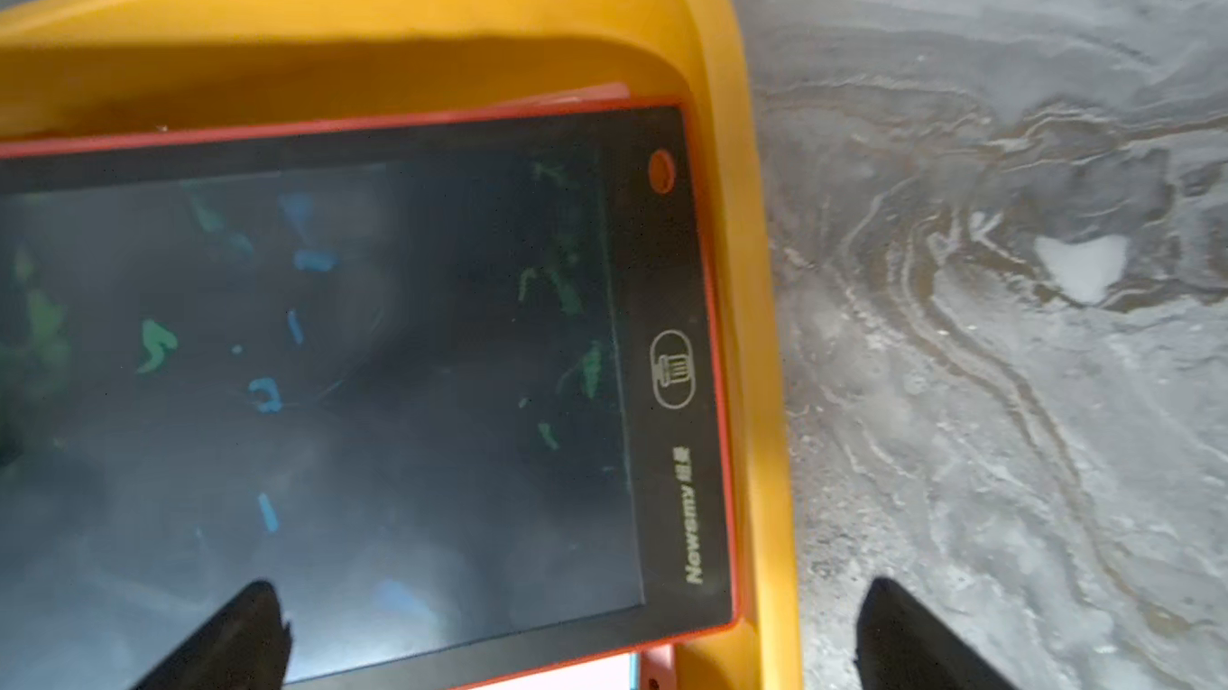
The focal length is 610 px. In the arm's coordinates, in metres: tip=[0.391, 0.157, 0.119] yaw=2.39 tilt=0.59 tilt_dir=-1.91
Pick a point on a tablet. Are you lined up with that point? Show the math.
Tablet: at (334, 359)
Where the gripper would land: (627, 541)
Gap right in the picture: about -0.058 m
Gap up in the picture: about 0.036 m
Picture right, in the arm's axes = (cos(yaw), sin(yaw)) = (cos(2.39), sin(2.39)) = (-0.731, 0.683)
Picture up, in the arm's axes = (-sin(yaw), cos(yaw)) = (-0.683, -0.731)
Move = gap right * picture right + gap up * picture up = -0.058 * (-0.731, 0.683) + 0.036 * (-0.683, -0.731) = (0.018, -0.066) m
Goal = tip + move = (0.391, 0.157) + (0.018, -0.066) = (0.409, 0.091) m
Distance to move = sqrt(0.018^2 + (-0.066)^2) = 0.068 m
Lined up (within 0.02 m)? 0.068 >= 0.02, so no
